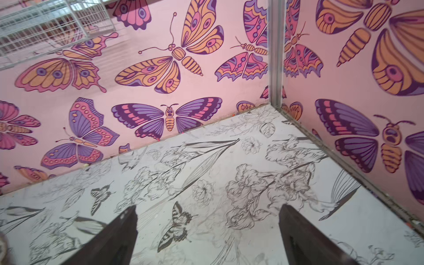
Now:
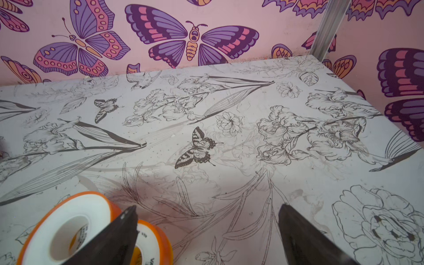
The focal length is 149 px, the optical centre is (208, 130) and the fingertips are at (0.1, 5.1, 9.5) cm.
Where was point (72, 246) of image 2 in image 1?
out of view
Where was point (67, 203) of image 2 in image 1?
out of view
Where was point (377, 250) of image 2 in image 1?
out of view
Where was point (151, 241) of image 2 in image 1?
out of view
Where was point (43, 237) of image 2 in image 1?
out of view
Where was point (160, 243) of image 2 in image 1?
out of view
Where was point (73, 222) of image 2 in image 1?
out of view
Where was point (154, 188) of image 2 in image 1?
out of view
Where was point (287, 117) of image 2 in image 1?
[250, 175]
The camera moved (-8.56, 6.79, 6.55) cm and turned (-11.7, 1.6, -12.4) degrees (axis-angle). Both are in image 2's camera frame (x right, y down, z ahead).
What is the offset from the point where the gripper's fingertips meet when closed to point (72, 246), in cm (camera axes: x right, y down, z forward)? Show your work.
In image 1: out of view, so can't triangulate
Estimated depth: about 14.0 cm
Right of the camera: about -12.8 cm
Down from the camera: about 10.2 cm
From the fingertips = (right, down, depth) - fingertips = (-12.8, 10.2, 14.0) - (0.1, 5.1, 9.5) = (-12.9, 5.1, 4.5) cm
Would closing now pinch that exact spot? no
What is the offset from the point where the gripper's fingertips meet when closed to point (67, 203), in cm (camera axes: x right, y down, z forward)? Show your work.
In image 1: out of view, so can't triangulate
Estimated depth: about 14.4 cm
Right of the camera: about -13.6 cm
Down from the camera: about 6.7 cm
From the fingertips = (right, down, depth) - fingertips = (-13.6, 6.7, 14.4) - (0.1, 5.1, 9.5) = (-13.7, 1.6, 4.9) cm
Would closing now pinch that exact spot? no
